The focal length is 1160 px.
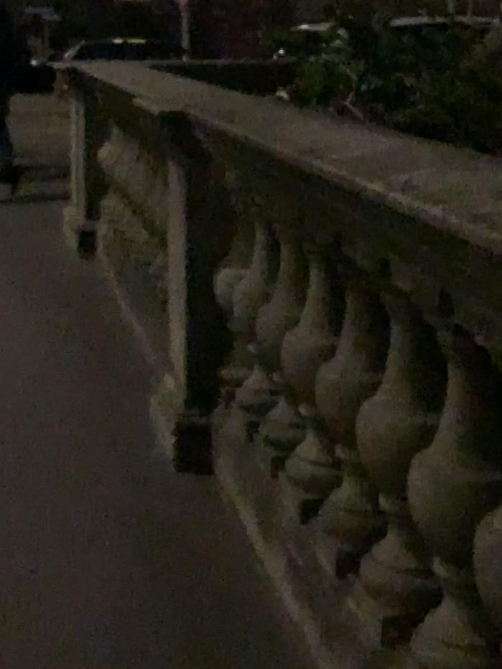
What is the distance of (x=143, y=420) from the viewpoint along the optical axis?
3.75 metres

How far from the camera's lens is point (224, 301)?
3345 mm

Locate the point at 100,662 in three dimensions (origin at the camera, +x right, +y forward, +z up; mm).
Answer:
(-303, 2409, -650)

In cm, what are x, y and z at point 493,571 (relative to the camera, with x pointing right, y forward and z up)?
(33, 163, -32)

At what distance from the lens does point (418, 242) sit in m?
1.78

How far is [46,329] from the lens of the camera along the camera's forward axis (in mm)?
4736

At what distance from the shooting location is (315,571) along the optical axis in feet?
8.07

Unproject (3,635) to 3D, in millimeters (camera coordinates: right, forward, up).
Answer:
(-519, 2506, -624)

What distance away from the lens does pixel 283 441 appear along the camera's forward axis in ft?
9.22

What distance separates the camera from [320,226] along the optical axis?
2.37 meters

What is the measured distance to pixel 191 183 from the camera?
11.4 feet

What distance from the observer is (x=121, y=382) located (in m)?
4.10
